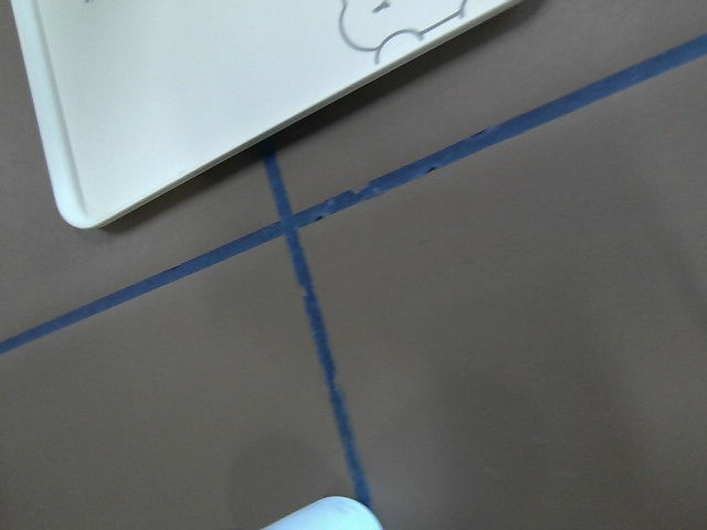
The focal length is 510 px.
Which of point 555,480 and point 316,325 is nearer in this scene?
point 555,480

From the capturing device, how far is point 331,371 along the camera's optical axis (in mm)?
318

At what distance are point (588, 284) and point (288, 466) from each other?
21.0 cm

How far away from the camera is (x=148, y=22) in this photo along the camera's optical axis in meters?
0.384

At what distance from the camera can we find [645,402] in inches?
10.08

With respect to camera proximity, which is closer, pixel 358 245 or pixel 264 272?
pixel 358 245

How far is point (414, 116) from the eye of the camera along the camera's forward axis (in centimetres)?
30.7

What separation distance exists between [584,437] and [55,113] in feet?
1.452

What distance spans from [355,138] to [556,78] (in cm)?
11.9

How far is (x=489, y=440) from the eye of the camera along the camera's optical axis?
28.2 cm

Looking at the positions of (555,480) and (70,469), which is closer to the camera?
(555,480)

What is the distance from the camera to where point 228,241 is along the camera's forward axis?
350 millimetres

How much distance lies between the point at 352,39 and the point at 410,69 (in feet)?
0.145

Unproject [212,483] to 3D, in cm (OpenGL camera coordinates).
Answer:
(-9.6, -14.8, -34.4)

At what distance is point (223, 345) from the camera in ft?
1.138

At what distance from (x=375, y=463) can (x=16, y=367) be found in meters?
0.314

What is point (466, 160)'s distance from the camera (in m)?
0.294

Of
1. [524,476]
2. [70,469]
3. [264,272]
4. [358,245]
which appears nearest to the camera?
[524,476]

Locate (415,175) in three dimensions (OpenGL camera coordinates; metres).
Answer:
(0.036, 0.053, -0.305)

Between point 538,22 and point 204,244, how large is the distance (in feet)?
0.822

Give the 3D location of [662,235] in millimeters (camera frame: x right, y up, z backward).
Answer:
(155, 14, -257)

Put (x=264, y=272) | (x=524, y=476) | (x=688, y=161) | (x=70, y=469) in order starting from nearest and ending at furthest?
(x=688, y=161), (x=524, y=476), (x=264, y=272), (x=70, y=469)

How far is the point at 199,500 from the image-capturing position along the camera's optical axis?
0.347 meters
